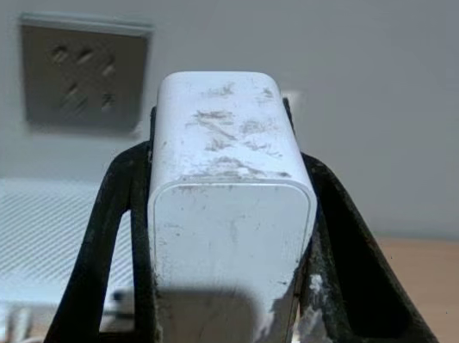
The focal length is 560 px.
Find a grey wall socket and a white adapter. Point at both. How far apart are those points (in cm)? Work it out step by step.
Grey wall socket: pixel (82, 73), depth ≈ 40.4 cm
White adapter: pixel (226, 217), depth ≈ 9.6 cm
Offset in the image plane ≈ 11.5 cm
Depth offset = 40.4 - 9.6 = 30.8 cm
Straight-line distance = sqrt(offset in the image plane^2 + depth offset^2) = sqrt(11.5^2 + 30.8^2) = 32.9 cm
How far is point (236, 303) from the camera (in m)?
0.11
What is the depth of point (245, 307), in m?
0.11
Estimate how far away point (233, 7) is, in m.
0.40
